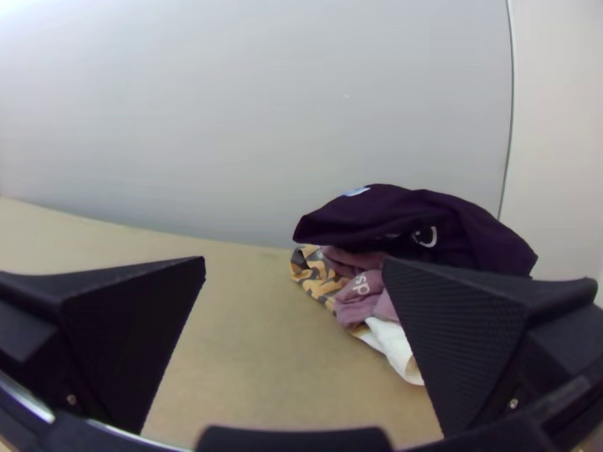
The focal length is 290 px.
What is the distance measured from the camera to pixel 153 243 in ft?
1.651

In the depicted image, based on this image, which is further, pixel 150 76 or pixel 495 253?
pixel 150 76

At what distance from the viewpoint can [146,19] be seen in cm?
46.3

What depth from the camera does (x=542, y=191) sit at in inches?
25.80

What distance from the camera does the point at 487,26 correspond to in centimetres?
50.1

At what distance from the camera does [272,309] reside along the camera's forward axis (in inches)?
14.48

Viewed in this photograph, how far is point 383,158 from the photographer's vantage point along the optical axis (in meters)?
0.598

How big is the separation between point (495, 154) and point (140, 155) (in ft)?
2.865

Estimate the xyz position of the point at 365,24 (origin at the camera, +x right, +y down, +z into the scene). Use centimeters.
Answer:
(14.4, -43.4, 50.4)

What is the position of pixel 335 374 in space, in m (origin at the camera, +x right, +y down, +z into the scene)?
(0.034, 0.151, 0.261)

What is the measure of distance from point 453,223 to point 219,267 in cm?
35.6

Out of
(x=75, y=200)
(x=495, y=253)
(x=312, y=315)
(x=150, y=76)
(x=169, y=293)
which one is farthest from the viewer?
(x=75, y=200)

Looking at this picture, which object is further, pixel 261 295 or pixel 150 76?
pixel 150 76

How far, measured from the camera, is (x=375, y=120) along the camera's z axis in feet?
1.875

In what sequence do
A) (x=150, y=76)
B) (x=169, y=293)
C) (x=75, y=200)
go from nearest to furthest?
(x=169, y=293) < (x=150, y=76) < (x=75, y=200)

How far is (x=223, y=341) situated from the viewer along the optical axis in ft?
0.952

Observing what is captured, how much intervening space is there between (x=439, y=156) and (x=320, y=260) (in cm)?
41.4

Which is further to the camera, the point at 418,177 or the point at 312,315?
the point at 418,177

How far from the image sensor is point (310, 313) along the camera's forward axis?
0.368 m

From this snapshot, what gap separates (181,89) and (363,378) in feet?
1.989

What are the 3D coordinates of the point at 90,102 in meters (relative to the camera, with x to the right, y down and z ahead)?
(-0.514, -0.281, 0.508)

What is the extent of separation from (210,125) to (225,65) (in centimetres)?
13.2

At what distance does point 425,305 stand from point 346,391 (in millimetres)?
209
